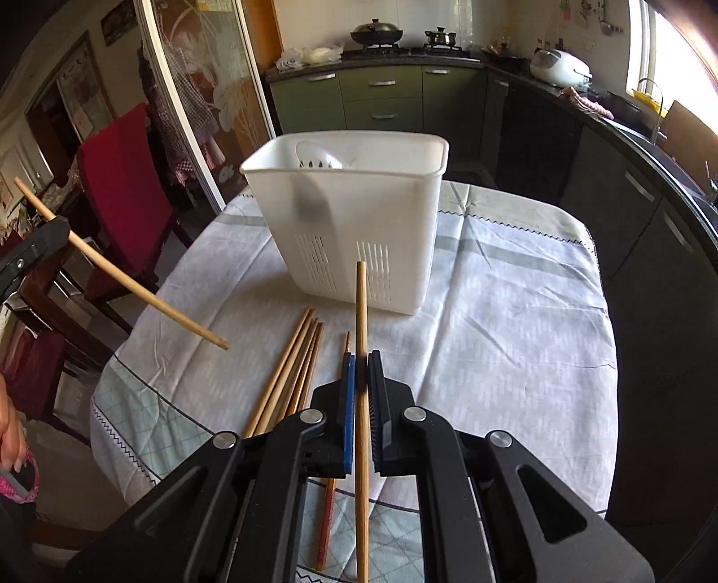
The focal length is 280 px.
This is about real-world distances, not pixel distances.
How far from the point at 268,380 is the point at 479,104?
1810 millimetres

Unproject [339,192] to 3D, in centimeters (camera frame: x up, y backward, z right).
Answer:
(6.5, -16.5, -1.0)

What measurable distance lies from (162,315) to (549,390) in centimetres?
46.6

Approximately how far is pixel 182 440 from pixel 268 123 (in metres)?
1.63

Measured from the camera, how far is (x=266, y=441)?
7.0 centimetres

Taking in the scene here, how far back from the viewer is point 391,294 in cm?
24.6

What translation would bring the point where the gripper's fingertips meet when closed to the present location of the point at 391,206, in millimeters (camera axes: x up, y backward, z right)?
(91, -34, 20)

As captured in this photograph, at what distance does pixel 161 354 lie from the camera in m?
0.28

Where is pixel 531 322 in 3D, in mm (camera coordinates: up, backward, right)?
(-27, -245, 181)

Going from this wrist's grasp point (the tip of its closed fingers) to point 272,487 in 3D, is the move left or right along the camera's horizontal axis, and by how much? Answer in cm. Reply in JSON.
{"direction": "left", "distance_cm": 2.1}

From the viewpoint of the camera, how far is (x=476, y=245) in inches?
12.25

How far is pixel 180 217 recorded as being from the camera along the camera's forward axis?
5.992 ft

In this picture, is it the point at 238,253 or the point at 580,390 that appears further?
the point at 238,253

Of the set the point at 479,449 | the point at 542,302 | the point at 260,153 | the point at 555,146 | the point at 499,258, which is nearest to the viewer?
the point at 479,449

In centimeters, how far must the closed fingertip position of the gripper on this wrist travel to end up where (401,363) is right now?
12.2

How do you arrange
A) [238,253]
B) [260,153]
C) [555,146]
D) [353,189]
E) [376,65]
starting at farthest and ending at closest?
[376,65] > [555,146] > [238,253] > [260,153] > [353,189]

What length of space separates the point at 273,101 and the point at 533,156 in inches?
58.13

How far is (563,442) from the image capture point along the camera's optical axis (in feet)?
0.56

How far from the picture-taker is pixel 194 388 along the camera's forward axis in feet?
0.81

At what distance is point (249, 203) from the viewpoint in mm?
431

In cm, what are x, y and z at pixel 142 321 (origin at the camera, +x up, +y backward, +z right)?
(-3.7, -31.2, -31.1)

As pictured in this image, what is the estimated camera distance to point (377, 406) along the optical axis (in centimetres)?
8.6

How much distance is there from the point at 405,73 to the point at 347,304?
61.02 inches

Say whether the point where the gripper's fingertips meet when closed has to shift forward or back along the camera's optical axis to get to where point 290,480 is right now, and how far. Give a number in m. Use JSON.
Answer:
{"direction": "back", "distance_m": 0.074}

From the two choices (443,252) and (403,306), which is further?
(443,252)

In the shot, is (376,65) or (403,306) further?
(376,65)

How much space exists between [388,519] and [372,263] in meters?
0.21
